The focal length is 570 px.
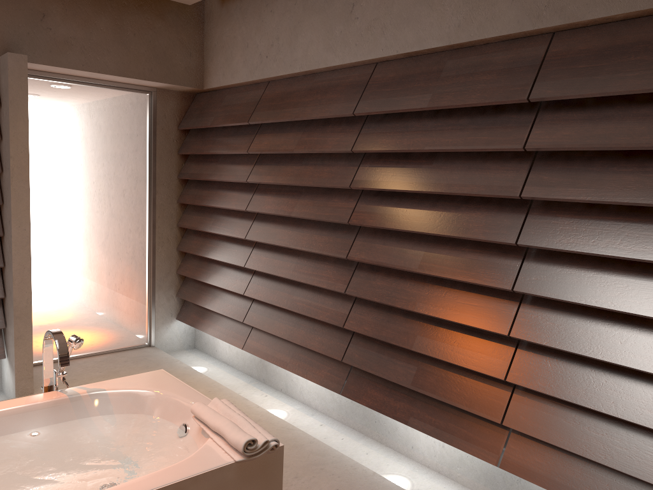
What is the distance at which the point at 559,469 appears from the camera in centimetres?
222

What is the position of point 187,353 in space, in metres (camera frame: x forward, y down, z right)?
(4.56, 0.88, -1.12)

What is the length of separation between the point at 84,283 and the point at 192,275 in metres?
0.76

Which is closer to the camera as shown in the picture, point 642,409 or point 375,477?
point 642,409

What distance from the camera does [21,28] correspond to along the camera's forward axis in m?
3.40

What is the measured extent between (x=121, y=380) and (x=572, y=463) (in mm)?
1843

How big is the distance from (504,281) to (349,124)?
4.12 feet

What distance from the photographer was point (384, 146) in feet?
9.16

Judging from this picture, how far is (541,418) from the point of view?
2.26 m

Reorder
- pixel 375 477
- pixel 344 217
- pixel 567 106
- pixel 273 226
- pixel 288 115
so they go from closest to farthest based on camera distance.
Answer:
pixel 567 106
pixel 375 477
pixel 344 217
pixel 288 115
pixel 273 226

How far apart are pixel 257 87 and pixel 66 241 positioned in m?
1.72

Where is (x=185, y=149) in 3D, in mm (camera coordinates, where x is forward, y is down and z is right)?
(4346, -733, -1085)

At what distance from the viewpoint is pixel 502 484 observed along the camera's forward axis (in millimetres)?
2575

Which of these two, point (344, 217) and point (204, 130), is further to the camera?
point (204, 130)

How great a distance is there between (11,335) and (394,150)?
2.51m

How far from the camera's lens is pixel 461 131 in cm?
249

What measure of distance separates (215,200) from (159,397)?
2042 mm

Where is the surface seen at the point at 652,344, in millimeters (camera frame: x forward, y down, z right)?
(1951, 344, 1126)

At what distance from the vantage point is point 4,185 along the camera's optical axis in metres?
3.34

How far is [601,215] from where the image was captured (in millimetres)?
2089

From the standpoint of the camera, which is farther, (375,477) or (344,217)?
(344,217)

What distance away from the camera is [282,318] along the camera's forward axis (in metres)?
3.58

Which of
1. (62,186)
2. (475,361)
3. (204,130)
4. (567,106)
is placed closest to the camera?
(567,106)
